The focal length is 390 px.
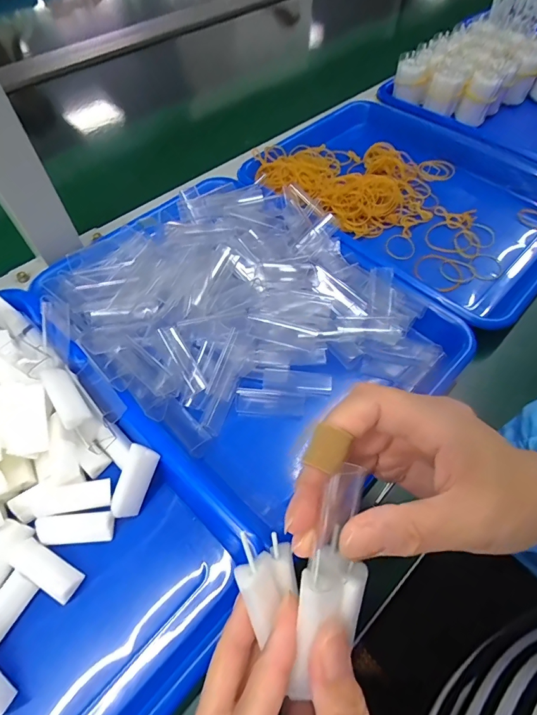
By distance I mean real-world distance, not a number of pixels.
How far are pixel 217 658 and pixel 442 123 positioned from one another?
1.870ft

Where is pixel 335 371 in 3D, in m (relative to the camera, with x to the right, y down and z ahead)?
(0.057, 0.012, 0.333)

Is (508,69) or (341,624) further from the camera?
(508,69)

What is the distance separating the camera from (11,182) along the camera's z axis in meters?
0.316

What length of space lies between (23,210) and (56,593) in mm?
298

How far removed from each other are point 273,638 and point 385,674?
1.096ft

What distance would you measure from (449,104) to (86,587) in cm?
62.9

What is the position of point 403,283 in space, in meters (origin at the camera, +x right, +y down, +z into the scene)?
(0.119, -0.065, 0.347)

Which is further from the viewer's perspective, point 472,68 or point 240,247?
point 472,68

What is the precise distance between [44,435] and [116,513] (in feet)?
0.239

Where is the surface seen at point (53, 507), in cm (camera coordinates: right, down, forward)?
(-14.3, 10.0, 26.1)

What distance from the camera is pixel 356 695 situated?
0.164 metres

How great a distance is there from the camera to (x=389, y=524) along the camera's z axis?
168 millimetres

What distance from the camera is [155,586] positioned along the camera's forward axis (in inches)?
10.27

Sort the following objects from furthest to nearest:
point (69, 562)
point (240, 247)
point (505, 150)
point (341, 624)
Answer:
1. point (505, 150)
2. point (240, 247)
3. point (69, 562)
4. point (341, 624)

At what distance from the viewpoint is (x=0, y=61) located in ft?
4.068

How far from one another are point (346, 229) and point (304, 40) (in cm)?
210.1

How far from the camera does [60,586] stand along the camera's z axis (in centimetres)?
24.2

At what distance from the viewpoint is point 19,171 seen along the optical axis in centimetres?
31.6

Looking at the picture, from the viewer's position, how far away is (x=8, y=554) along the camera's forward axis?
0.247m

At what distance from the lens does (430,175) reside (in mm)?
470

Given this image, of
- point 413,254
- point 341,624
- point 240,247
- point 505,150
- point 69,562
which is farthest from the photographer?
point 505,150

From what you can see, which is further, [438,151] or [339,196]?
[438,151]
